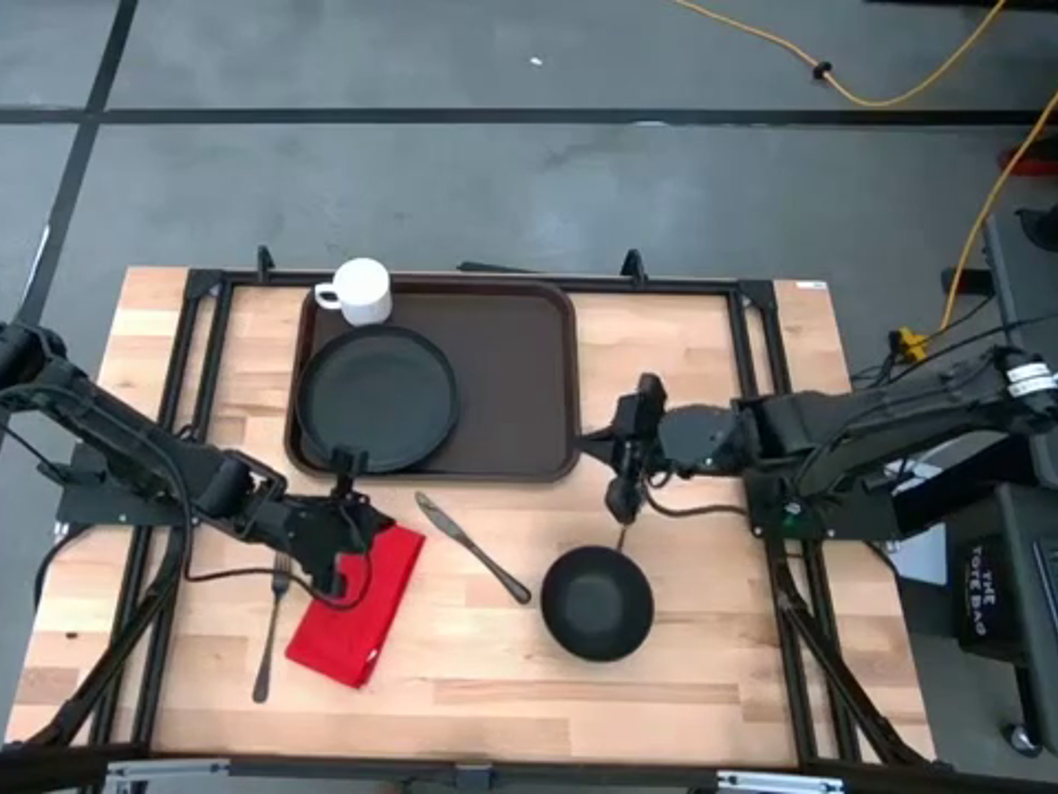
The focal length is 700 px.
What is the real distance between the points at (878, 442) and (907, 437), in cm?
3.4
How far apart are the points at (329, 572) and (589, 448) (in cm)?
34.5
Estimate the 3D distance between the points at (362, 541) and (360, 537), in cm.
0.6
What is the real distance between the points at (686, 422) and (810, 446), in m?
0.127
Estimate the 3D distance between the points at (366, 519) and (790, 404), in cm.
46.7
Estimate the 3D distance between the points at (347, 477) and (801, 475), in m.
0.583
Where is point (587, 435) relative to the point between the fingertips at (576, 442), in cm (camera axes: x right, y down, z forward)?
1.1, -0.9, -1.5
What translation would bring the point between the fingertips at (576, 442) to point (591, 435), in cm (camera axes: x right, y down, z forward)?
1.6, -0.9, -1.9
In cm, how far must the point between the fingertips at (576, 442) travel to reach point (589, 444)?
2.8
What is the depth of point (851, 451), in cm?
87.3
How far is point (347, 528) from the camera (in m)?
0.788
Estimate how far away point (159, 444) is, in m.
0.712
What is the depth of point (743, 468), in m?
0.751
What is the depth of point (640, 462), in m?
0.807
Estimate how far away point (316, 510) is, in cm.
72.1
